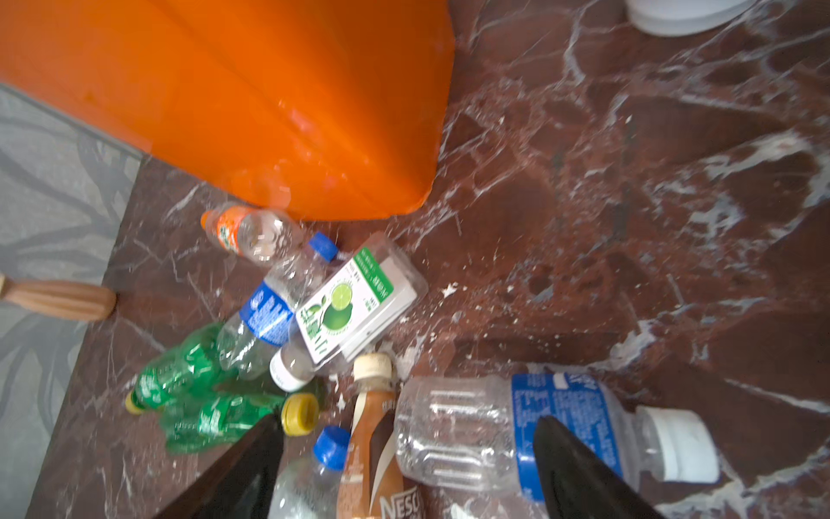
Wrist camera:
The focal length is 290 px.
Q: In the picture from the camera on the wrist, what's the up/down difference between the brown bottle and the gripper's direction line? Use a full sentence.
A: Measured in the wrist cam image, the brown bottle's vertical distance from the end effector's aim line is 125 millimeters down.
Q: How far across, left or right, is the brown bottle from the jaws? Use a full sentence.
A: Relative to the jaws, the side-to-side position of the brown bottle is 15 millimeters left.
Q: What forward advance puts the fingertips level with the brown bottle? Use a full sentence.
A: In the pointing direction, the distance still to close between the jaws and the brown bottle is 45 millimeters.
